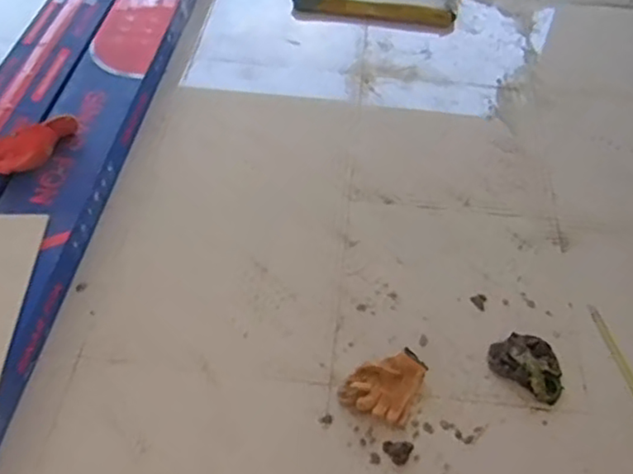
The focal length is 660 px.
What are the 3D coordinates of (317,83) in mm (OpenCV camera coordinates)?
(4, -537, 2307)

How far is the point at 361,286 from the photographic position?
5.650ft

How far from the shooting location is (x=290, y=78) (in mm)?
2322

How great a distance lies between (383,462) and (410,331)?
342 mm

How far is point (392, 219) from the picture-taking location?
186.0 cm

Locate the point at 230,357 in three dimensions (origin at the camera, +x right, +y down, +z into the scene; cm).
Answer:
(-20.6, 28.9, 158.2)

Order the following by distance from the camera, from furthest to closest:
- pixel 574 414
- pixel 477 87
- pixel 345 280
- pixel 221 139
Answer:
1. pixel 477 87
2. pixel 221 139
3. pixel 345 280
4. pixel 574 414

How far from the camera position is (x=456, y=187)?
1.933m

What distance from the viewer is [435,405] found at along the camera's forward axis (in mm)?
1509

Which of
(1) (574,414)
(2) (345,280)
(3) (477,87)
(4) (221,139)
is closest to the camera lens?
(1) (574,414)

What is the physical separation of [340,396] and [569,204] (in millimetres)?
926

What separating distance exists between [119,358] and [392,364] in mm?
649

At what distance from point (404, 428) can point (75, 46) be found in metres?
1.612

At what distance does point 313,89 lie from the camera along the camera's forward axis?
230.8 centimetres

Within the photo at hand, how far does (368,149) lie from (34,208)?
3.128 ft

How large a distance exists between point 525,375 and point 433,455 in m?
0.291

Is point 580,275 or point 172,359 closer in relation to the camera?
point 172,359

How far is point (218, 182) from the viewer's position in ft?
6.332

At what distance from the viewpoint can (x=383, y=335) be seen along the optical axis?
1.633 metres

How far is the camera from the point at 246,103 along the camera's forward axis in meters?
2.157

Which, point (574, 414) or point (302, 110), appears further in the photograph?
point (302, 110)

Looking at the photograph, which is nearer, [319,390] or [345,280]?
[319,390]

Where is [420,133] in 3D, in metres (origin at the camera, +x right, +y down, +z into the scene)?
(0.330, -0.330, 2.091)
